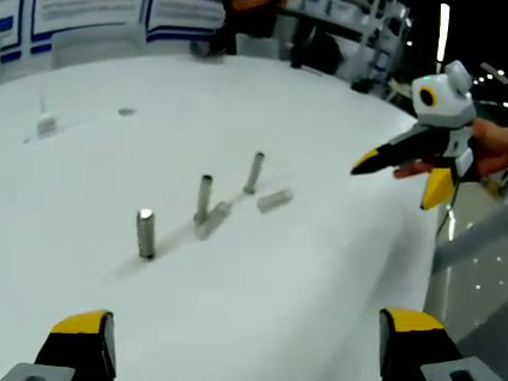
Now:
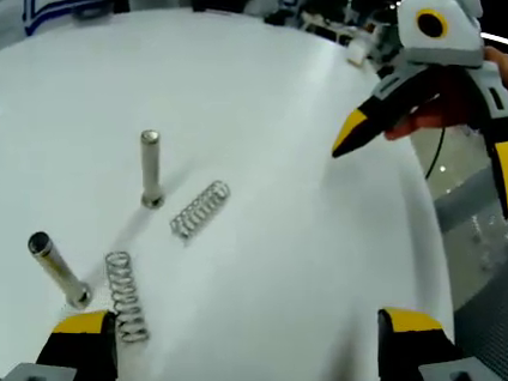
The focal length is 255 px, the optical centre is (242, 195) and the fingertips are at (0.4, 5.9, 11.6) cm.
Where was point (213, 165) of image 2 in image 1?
[287, 181]
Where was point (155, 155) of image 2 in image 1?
[260, 164]
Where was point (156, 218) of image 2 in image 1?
[247, 200]
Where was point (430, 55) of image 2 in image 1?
[427, 119]
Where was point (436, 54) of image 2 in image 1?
[430, 118]
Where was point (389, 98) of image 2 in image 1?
[398, 145]
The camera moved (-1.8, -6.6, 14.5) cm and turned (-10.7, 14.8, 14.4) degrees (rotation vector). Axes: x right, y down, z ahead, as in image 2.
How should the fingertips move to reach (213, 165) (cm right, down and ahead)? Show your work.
Same point in image 1: (287, 181)
Lens distortion: small
Without the rotation = (287, 181) rotated by (10.7, -14.8, -14.4) degrees = (210, 130)
Disparity in y = 130 − 165 = -35 px
Pixels from centre = 130 − 195 = -65 px
Depth = (focal length × move down − pixels from centre × move ahead) / disparity = (255 × (-6.6) − (-65) × 14.5) / (-35) = (-1683 − (-942.5)) / (-35) = -740.5 / (-35) = 21.2 cm
Right of the camera = (x − centre x) × depth / focal length = (213 − 242) × 21.2 / 255 = -2.4 cm
Down from the camera = (y − centre y) × depth / focal length = (165 − 195) × 21.2 / 255 = -2.5 cm
Offset = (right, down, depth) − fingertips = (-2.4, -2.5, 21.2) − (0.4, 5.9, 11.6) = (-2.8, -8.4, 9.6) cm
Between the fingers? no
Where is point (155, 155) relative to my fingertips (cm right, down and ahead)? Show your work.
Same point in image 1: (260, 164)
Lens distortion: small
Without the rotation = (260, 164) rotated by (10.7, -14.8, -14.4) degrees = (178, 118)
Disparity in y = 118 − 155 = -37 px
Pixels from centre = 118 − 195 = -77 px
Depth = (focal length × move down − pixels from centre × move ahead) / disparity = (255 × (-6.6) − (-77) × 14.5) / (-37) = (-1683 − (-1116.5)) / (-37) = -566.5 / (-37) = 15.3 cm
Right of the camera ≈ -5.6 cm
Down from the camera ≈ -2.5 cm
Offset = (right, down, depth) − fingertips = (-5.6, -2.5, 15.3) − (0.4, 5.9, 11.6) = (-6.0, -8.4, 3.7) cm
Between the fingers? no
